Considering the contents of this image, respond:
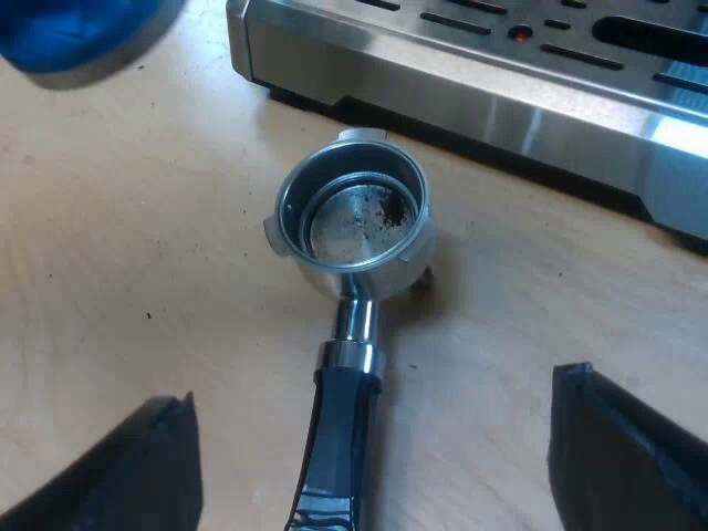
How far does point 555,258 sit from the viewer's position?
0.299m

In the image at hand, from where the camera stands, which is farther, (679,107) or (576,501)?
(679,107)

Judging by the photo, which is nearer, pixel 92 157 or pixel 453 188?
pixel 453 188

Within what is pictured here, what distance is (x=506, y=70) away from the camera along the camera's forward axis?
290 mm

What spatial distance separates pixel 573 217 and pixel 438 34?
104mm

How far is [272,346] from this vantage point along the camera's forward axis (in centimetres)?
30.0

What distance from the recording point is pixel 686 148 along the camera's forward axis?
253mm

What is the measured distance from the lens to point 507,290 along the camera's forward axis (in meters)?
0.294

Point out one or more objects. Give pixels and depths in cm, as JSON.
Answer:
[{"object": "blue tamper", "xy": [77, 39], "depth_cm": 14.3}, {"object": "metal holder", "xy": [352, 216], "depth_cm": 27.1}]

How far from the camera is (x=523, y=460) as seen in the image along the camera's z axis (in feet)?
0.828

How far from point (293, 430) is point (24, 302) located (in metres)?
0.162

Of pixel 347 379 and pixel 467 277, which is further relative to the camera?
pixel 467 277

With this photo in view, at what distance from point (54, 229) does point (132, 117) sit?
0.085 m

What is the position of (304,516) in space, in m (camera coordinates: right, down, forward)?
(-0.020, 0.080, 0.227)

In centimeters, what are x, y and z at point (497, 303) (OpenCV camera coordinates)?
(5.7, 1.1, 29.1)

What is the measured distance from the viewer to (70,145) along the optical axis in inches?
15.85

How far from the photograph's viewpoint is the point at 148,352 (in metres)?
0.310

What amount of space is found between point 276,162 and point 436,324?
136mm
